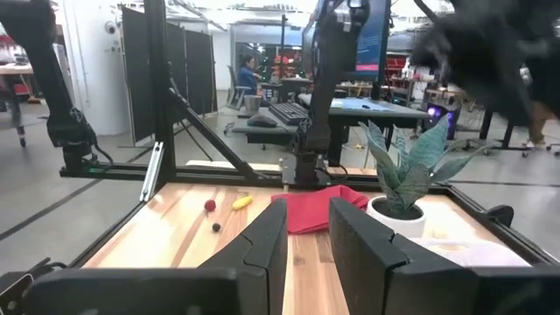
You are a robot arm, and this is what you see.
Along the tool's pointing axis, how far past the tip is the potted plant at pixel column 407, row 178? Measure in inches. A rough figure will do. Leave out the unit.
12
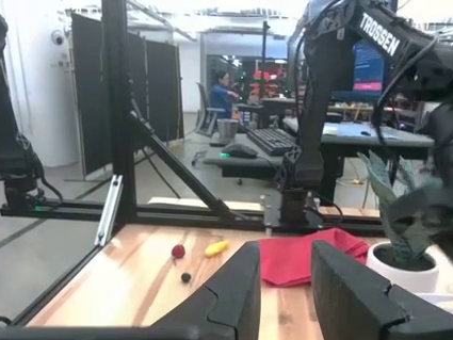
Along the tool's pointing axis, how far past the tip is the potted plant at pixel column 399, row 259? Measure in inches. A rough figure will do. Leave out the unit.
13
